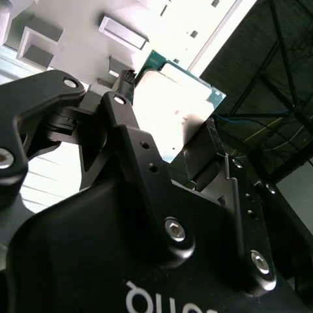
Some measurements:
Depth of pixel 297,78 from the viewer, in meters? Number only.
1.309
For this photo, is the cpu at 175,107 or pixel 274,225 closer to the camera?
pixel 274,225
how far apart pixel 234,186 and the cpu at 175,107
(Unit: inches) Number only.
2.3
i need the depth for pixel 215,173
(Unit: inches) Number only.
5.1
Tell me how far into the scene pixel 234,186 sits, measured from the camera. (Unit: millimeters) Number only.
106
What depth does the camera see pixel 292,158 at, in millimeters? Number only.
1257
